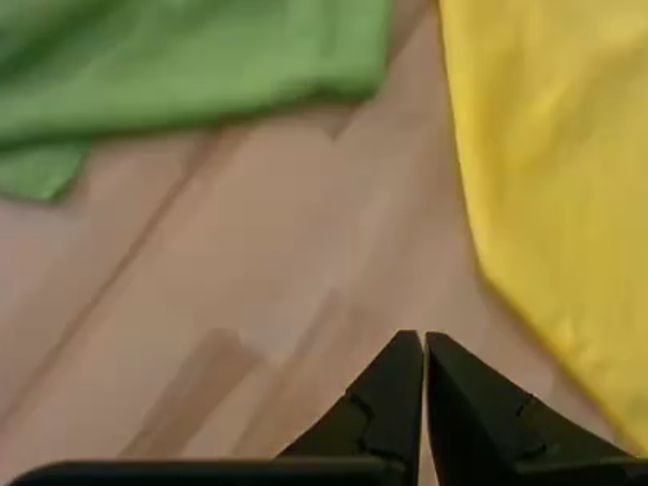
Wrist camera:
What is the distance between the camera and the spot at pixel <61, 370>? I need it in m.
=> 0.263 metres.
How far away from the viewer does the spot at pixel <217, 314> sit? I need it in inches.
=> 10.9 inches.
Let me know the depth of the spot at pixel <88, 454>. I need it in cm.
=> 25.2 centimetres.
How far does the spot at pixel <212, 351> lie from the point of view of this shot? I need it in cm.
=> 27.0 centimetres.
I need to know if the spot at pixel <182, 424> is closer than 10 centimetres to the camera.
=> No.
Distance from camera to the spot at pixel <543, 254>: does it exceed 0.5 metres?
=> No.
